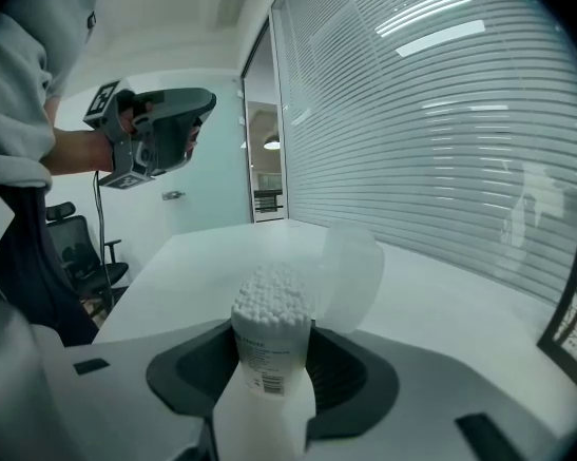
closer: the surface at x=409, y=146 or the surface at x=224, y=305: The surface at x=224, y=305.
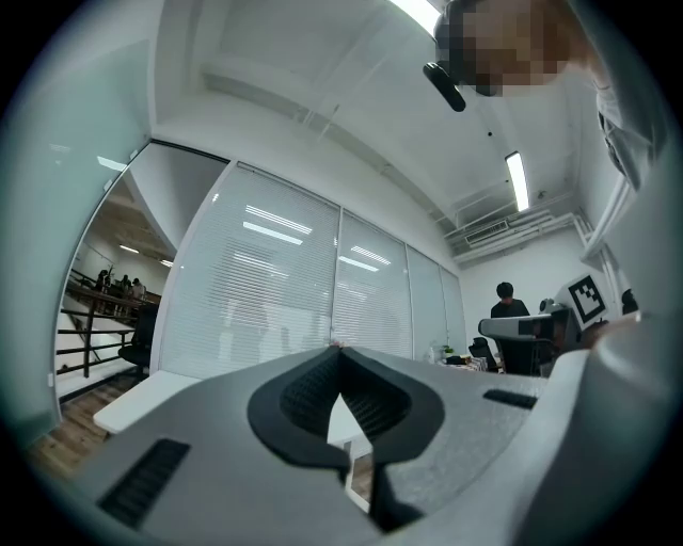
closer: the surface at x=238, y=173 or the surface at x=434, y=161: The surface at x=238, y=173.
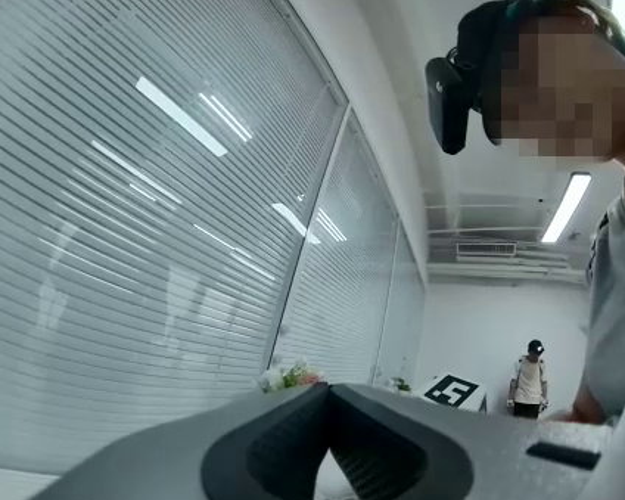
closer: the surface at x=522, y=267 or the surface at x=299, y=223: The surface at x=299, y=223.
